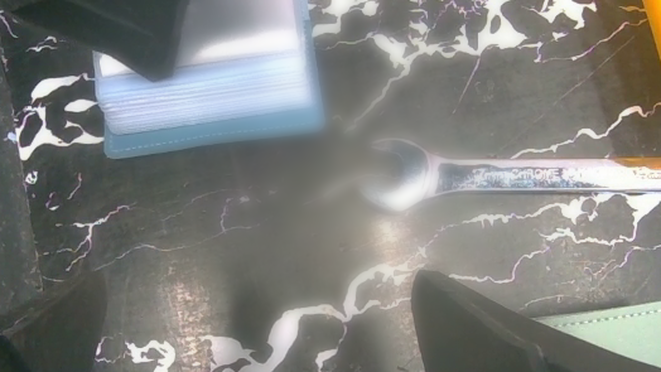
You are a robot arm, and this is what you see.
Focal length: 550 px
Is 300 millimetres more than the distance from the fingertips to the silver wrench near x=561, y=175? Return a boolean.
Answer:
True
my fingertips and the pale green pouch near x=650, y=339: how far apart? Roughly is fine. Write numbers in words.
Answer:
One hundred sixty-two millimetres.
